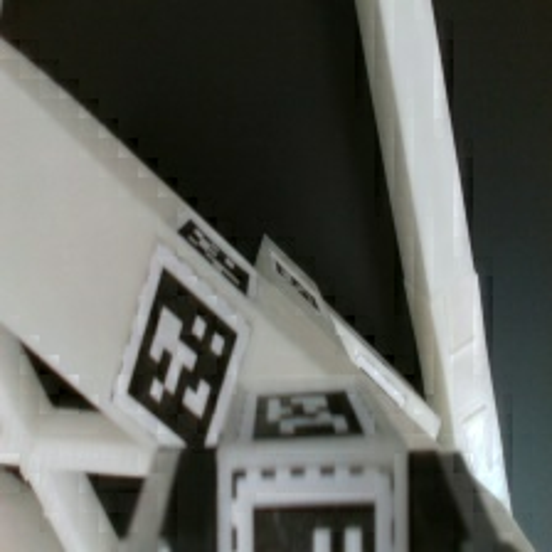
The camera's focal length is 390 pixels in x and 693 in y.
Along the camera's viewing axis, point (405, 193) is 17.4cm out.
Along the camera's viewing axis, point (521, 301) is 20.6cm out.
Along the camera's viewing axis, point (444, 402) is 18.0cm out.
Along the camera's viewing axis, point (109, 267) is 9.1cm out.
